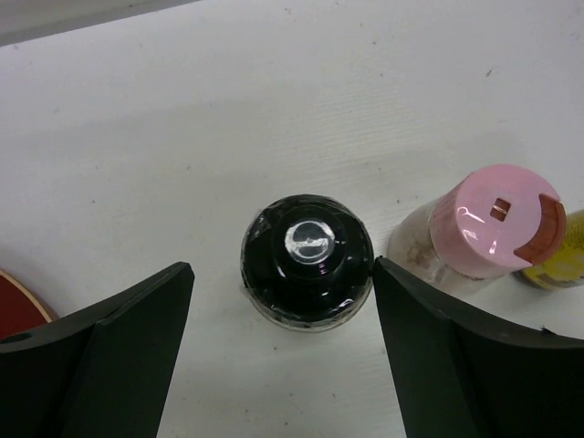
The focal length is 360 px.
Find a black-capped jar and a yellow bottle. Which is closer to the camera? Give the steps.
Black-capped jar: pixel (307, 250), depth: about 12.9 cm
Yellow bottle: pixel (562, 271), depth: about 20.1 cm
Compare the depths: 12.9 < 20.1
Closer to the camera: black-capped jar
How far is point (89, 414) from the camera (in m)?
0.075
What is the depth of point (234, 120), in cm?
29.1
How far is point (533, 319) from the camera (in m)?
0.238
